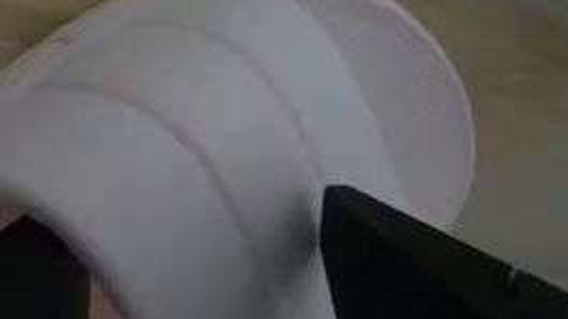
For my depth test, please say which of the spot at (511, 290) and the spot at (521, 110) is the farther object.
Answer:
The spot at (521, 110).
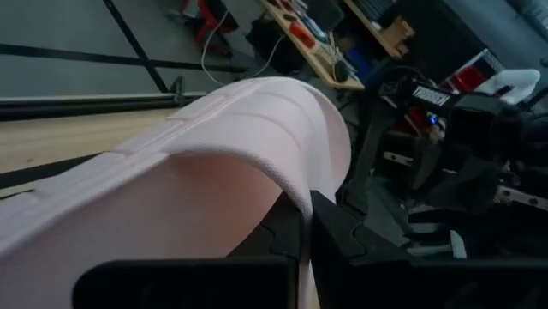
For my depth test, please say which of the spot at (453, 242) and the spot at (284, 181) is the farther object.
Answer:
The spot at (453, 242).
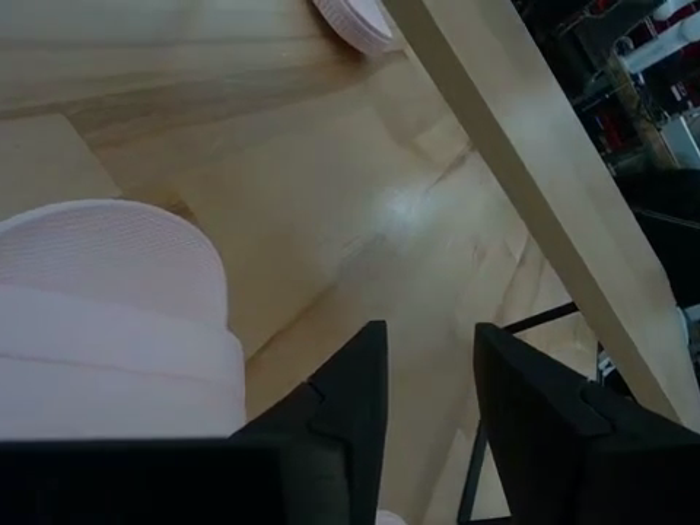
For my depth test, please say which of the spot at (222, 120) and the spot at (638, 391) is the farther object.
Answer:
The spot at (222, 120).
